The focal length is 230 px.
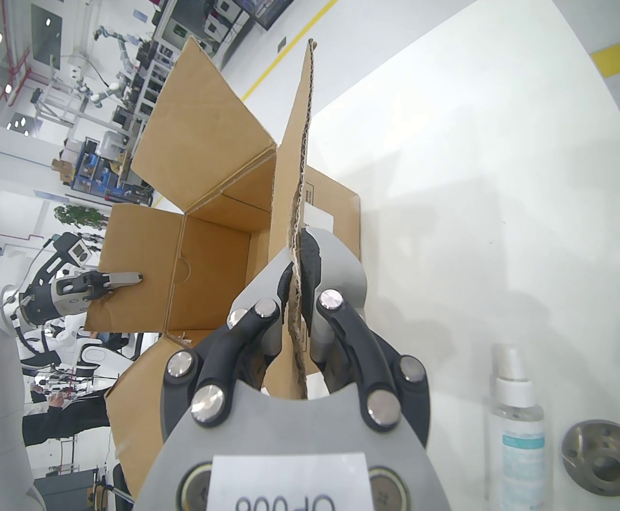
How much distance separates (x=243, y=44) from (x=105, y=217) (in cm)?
510.7

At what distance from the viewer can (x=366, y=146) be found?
13.87 inches

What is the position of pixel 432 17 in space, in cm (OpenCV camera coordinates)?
(58.9, -104.5, 96.0)

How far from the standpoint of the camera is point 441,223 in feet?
0.842

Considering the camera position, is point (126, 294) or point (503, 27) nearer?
point (503, 27)

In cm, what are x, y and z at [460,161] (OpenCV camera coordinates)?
(17.7, -9.5, 25.2)

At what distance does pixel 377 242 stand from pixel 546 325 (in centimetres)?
18.4

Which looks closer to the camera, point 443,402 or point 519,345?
point 519,345

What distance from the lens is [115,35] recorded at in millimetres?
3793

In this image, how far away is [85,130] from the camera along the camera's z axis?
4508 mm

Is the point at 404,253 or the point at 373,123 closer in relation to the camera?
the point at 404,253

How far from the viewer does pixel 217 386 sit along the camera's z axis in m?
0.062

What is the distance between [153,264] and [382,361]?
436 millimetres

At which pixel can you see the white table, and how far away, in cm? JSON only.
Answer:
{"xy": [484, 145], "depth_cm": 23.7}

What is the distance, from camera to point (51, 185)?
462.9 cm

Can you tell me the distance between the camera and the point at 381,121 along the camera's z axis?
340 mm

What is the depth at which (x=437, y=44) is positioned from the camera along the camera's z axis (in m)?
0.293

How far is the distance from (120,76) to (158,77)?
2.032 ft

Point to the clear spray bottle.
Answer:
(516, 416)
